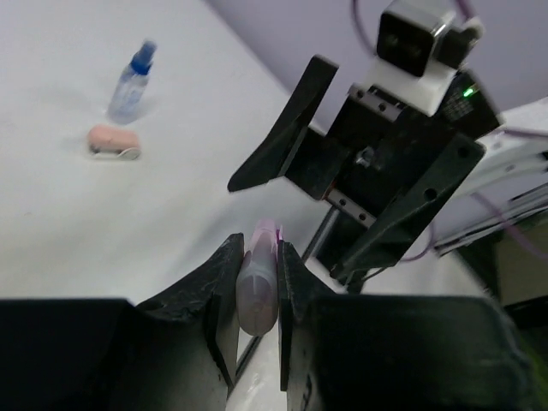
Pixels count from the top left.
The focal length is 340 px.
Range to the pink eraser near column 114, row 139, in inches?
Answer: 15.9 in.
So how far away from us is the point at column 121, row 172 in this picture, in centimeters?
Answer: 43.0 cm.
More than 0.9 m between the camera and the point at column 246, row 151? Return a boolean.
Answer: False
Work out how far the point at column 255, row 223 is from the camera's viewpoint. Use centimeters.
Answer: 53.2 cm.
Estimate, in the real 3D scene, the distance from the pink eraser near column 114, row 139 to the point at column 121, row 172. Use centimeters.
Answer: 4.5 cm.
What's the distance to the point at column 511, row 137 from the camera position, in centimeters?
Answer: 37.4 cm.
